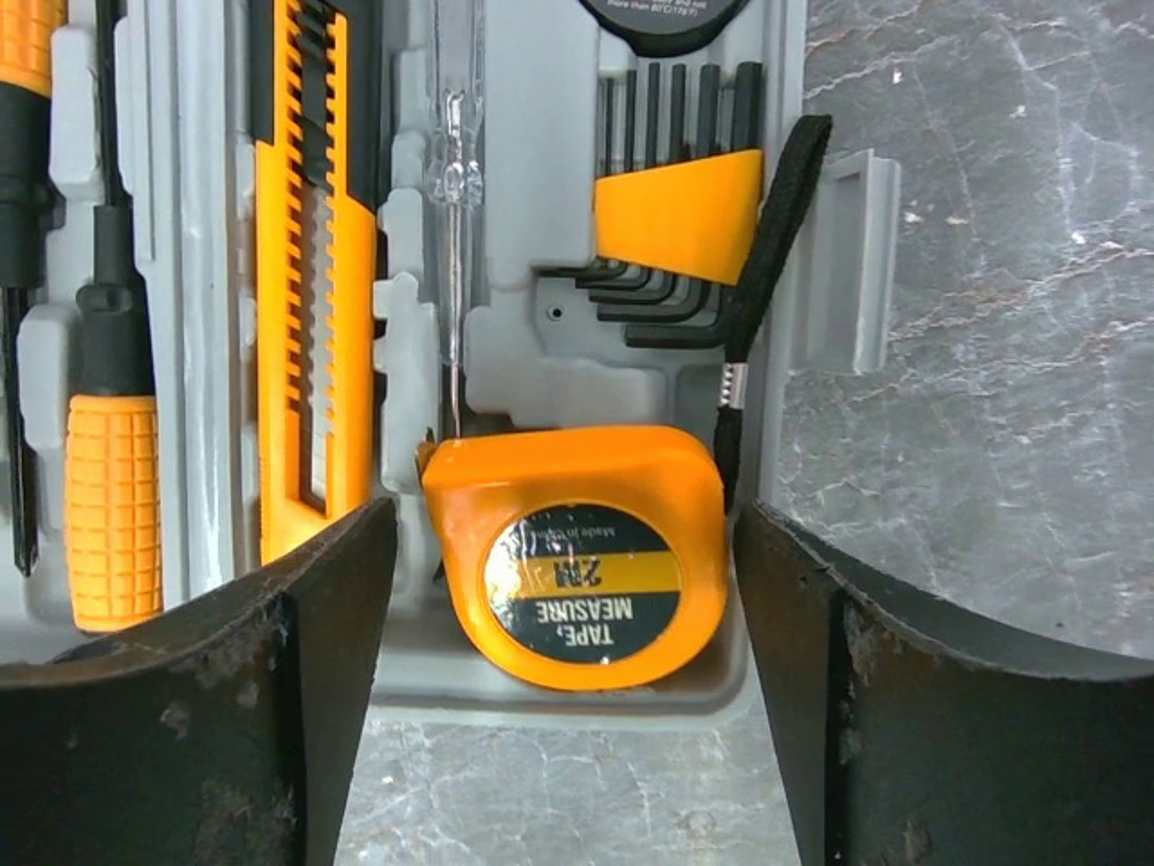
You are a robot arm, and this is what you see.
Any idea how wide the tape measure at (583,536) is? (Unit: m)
roughly 0.057 meters
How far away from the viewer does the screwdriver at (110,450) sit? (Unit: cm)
roughly 15.1 centimeters
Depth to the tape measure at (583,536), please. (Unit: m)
roughly 0.139 meters
